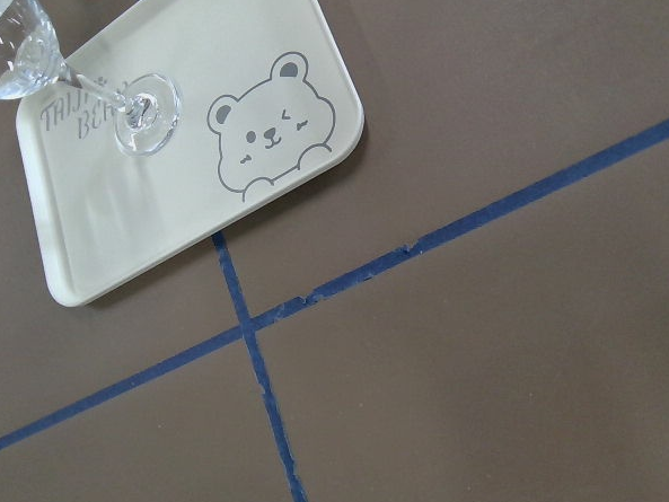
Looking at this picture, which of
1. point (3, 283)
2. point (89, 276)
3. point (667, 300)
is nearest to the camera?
point (667, 300)

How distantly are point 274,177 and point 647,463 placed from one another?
0.286 metres

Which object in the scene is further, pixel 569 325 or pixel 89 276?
pixel 89 276

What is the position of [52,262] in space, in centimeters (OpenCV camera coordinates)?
(-24.4, 1.0, 45.3)

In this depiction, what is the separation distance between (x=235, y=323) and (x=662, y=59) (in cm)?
31.5

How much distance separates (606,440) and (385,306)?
0.470 ft

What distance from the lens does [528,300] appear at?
0.987 feet

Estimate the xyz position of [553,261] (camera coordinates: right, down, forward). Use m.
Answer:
(0.125, 0.006, 0.298)

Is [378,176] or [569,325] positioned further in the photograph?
[378,176]

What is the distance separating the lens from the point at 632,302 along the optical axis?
11.00 inches

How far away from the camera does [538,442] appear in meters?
0.289

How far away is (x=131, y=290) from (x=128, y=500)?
6.37 inches

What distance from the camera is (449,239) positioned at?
32.4 cm

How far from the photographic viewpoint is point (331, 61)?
1.225 feet

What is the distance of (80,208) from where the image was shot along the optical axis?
460 mm

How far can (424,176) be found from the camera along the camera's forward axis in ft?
1.103

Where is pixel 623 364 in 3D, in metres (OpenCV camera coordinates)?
(0.155, 0.061, 0.277)

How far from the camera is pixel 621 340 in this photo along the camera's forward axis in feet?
0.916

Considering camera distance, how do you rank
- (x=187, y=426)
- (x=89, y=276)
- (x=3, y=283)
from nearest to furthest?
1. (x=187, y=426)
2. (x=89, y=276)
3. (x=3, y=283)

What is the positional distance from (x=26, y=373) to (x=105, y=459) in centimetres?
11.9

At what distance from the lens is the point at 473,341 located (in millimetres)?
310

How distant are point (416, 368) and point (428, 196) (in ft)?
0.356

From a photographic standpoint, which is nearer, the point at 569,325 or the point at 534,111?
the point at 569,325
